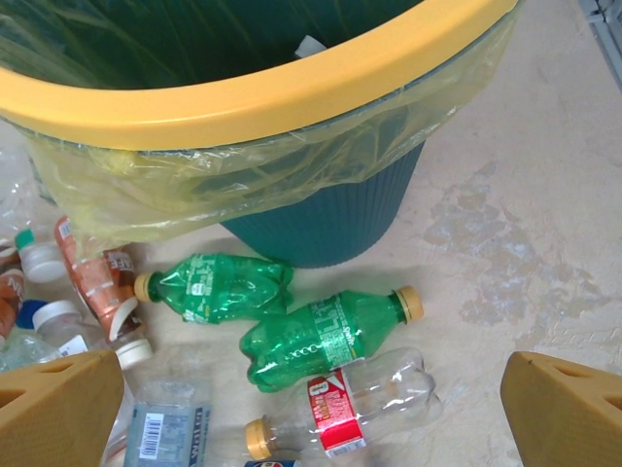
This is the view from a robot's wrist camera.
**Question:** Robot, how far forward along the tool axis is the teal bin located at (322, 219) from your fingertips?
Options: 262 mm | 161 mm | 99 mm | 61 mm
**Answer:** 161 mm

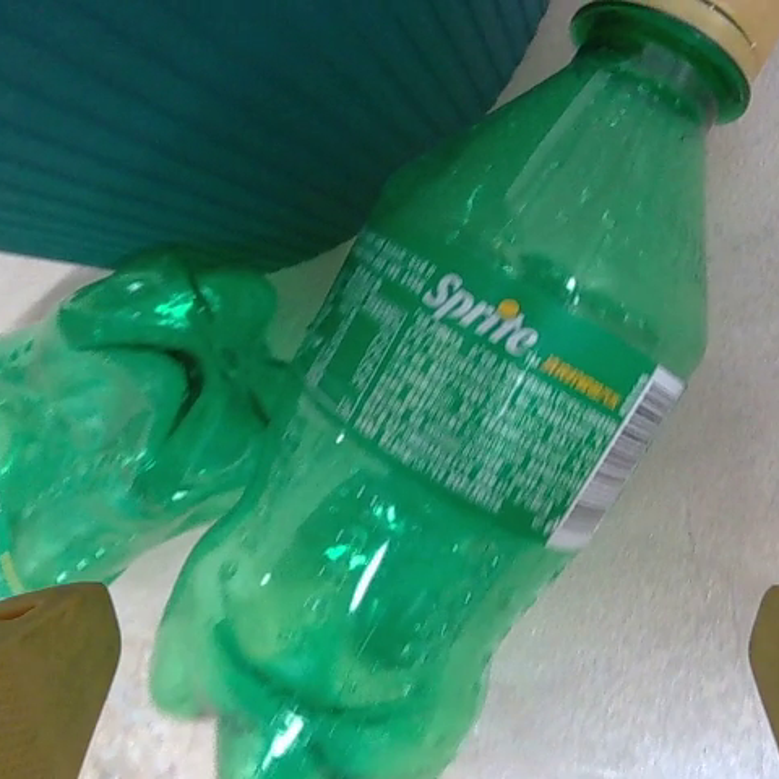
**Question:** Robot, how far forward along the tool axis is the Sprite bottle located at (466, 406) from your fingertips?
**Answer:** 7 mm

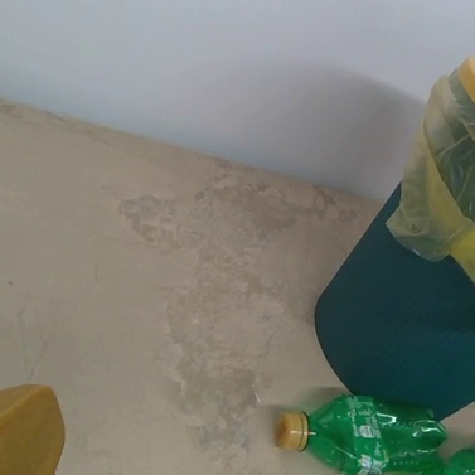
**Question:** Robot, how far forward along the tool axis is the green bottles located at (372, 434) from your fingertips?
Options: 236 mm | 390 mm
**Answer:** 236 mm

